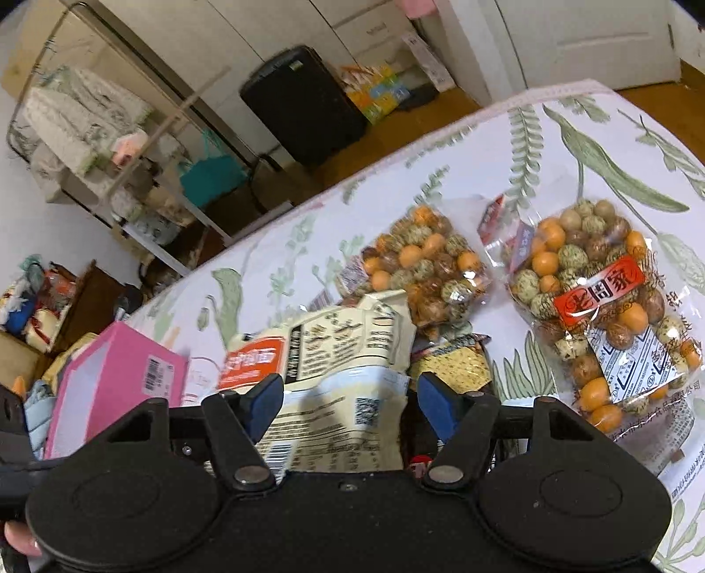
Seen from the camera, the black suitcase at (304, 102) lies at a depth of 1.20 meters.
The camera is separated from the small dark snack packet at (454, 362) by 0.19 meters.
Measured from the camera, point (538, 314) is 0.17 meters away.
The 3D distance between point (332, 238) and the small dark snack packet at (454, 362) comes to 0.20 meters.
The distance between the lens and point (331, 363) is 0.18 meters.
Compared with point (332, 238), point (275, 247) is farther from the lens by 0.06 meters.
